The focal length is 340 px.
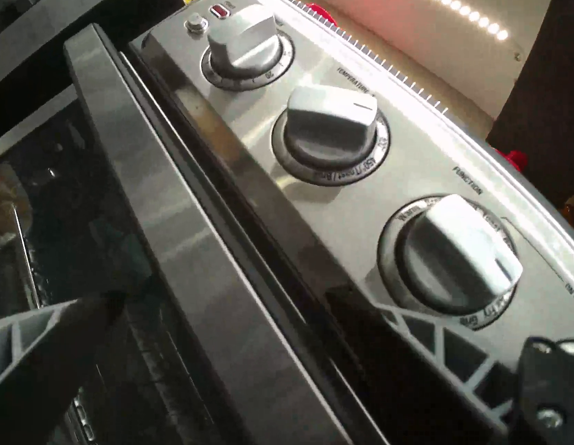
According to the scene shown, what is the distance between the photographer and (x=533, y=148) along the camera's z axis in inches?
17.60

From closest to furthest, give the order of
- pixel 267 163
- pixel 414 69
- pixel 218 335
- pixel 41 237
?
pixel 218 335
pixel 267 163
pixel 41 237
pixel 414 69

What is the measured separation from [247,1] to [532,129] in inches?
16.49

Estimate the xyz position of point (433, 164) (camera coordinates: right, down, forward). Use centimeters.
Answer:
(6.1, -2.4, 14.2)

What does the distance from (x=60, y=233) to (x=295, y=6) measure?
196 mm

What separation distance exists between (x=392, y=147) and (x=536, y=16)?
1.222 feet

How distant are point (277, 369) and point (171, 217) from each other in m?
0.05

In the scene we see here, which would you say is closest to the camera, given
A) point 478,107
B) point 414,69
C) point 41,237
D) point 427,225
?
point 427,225

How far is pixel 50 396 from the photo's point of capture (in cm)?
6.9

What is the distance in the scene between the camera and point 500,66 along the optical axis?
0.46m

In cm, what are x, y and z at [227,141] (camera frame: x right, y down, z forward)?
(-2.8, -4.0, 16.1)

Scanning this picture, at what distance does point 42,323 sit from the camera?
0.241 ft

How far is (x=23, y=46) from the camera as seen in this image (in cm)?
21.3

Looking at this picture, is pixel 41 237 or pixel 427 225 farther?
pixel 41 237

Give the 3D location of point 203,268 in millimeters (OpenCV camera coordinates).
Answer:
(-21, 12, 83)

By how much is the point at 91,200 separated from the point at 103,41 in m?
0.09

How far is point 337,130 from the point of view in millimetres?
136

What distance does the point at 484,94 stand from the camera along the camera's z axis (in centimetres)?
52.7

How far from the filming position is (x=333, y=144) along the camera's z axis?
141 millimetres

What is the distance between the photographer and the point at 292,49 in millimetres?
175

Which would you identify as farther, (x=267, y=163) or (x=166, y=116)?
(x=166, y=116)

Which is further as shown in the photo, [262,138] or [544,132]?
[544,132]

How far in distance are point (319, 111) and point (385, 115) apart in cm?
3.8
